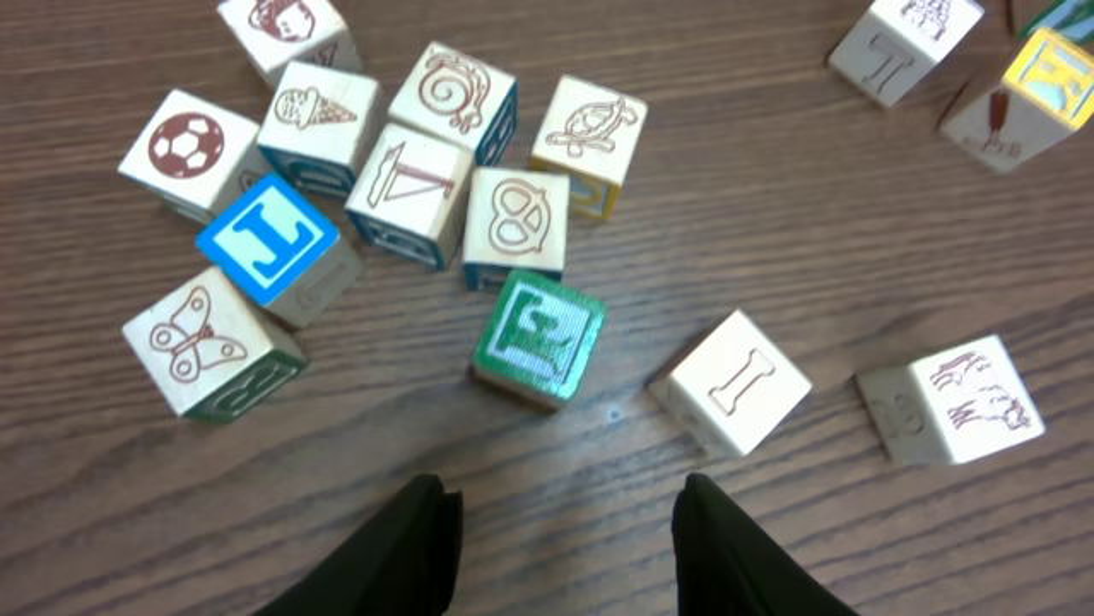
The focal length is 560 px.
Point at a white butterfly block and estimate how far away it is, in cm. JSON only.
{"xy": [217, 356], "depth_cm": 14.8}
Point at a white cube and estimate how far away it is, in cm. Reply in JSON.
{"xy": [195, 161], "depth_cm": 16.1}
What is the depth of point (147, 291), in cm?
18.2
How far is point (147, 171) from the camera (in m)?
0.16
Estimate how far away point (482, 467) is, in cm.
17.4
